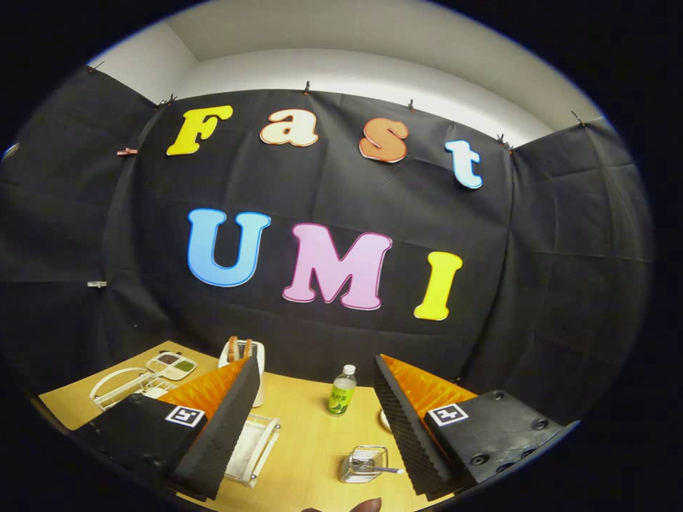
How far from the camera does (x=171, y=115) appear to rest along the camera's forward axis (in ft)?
2.312

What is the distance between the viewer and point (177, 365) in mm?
549

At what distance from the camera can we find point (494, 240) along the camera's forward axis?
86.5cm

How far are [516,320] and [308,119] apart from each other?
1.280 metres

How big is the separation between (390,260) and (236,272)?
544 mm

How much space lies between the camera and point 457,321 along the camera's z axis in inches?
33.52

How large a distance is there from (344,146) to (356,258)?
0.486 metres

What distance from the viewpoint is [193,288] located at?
74.0 cm

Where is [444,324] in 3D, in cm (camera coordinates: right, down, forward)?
(42.3, 31.1, 84.4)

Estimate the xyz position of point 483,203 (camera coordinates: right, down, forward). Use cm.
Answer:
(62.3, -26.5, 85.8)

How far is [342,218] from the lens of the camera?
79.6 cm

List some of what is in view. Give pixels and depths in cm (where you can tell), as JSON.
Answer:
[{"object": "small clear wire basket", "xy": [363, 466]}, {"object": "flat divided tray", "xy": [172, 365], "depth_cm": 53.7}, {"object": "wooden table", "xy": [308, 434], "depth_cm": 42.1}, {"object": "green label", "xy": [342, 396], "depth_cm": 50.3}, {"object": "white dish rack", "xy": [254, 442]}]

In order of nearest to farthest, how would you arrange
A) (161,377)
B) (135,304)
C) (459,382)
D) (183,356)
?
(161,377) → (183,356) → (135,304) → (459,382)

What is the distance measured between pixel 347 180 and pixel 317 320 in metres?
0.581

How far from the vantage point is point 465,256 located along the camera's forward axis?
0.850 metres

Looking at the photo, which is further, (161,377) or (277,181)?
(277,181)

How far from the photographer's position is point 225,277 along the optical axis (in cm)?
75.1

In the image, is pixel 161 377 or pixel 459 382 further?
pixel 459 382
